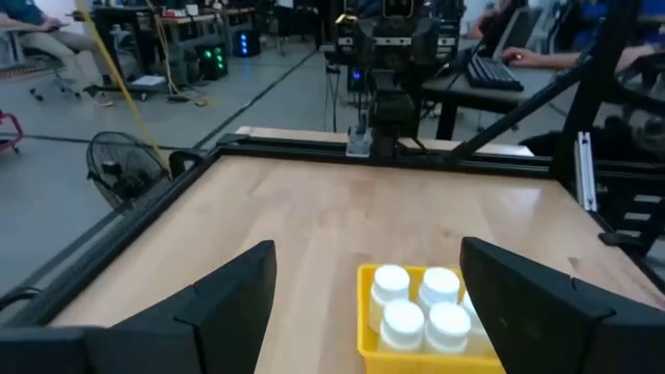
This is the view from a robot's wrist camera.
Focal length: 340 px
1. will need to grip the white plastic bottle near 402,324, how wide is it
0.038 meters
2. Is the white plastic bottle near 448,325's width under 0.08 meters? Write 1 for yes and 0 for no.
1
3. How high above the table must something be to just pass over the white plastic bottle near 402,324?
0.076 meters
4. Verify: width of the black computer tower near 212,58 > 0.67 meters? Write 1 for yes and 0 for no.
0
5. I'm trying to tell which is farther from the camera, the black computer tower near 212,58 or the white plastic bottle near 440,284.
The black computer tower
